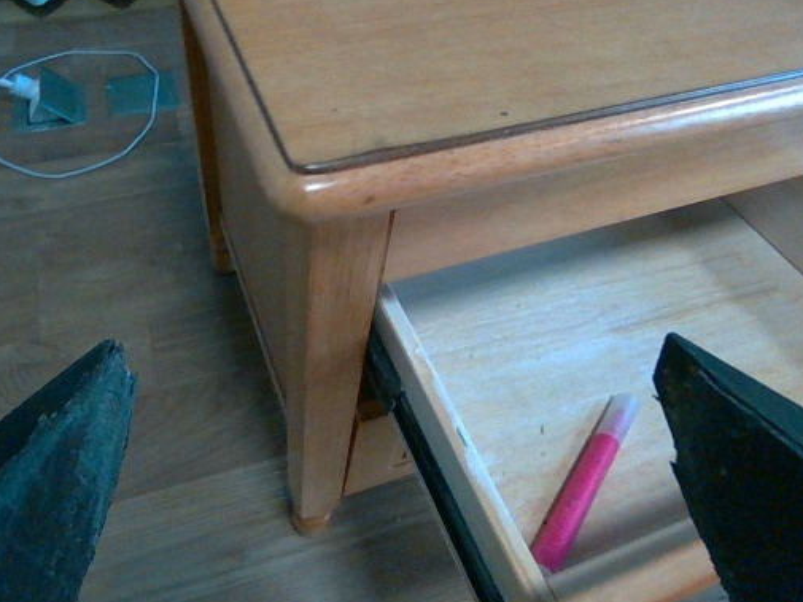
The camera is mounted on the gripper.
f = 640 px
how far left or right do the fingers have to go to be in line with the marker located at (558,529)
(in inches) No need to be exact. right: 5 in
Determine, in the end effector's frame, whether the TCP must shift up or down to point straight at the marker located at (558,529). down
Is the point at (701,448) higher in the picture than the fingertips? no
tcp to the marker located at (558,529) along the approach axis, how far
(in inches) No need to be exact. approx. 5 in
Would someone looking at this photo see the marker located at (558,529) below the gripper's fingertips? yes
